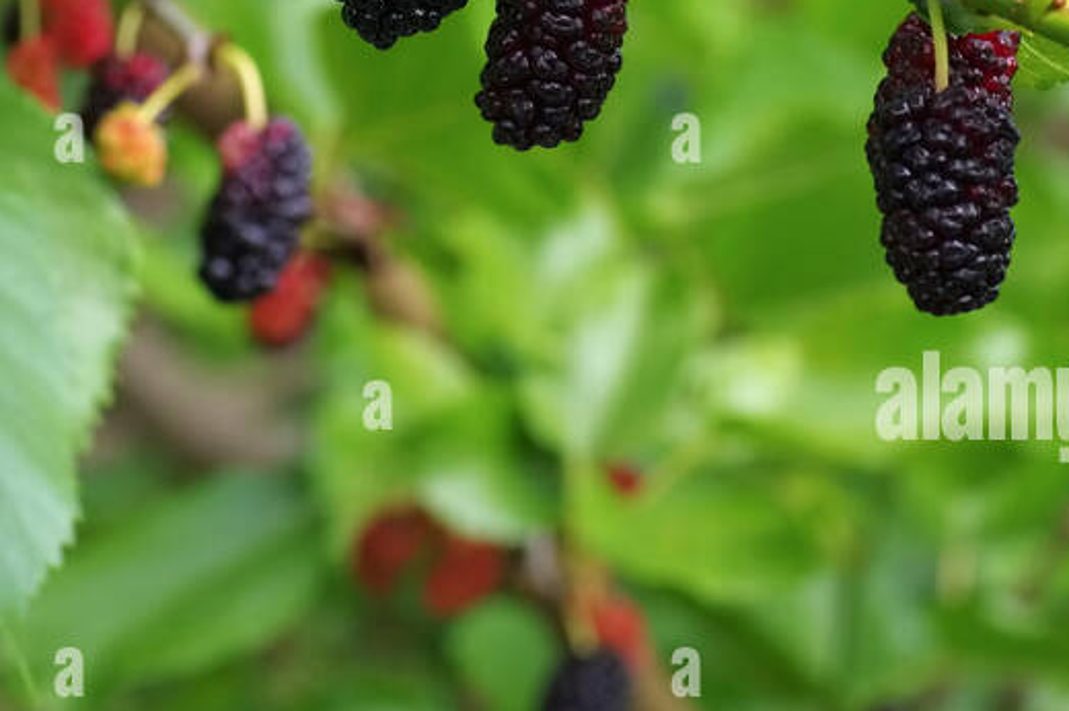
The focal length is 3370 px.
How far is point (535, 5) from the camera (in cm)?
26.0
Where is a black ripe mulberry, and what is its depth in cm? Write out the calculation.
Position in the image: (944, 165)
Opposite edges: (924, 19), (948, 315)
Apparent span = √((948 − 924)² + (315 − 19)²) = 297 px
Actual span ≈ 2.2 cm
Depth = focal length × actual span ÷ apparent span = 3370 × 2.2 ÷ 297 = 25.0 cm
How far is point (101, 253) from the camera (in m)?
0.350
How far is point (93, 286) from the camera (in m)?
0.349
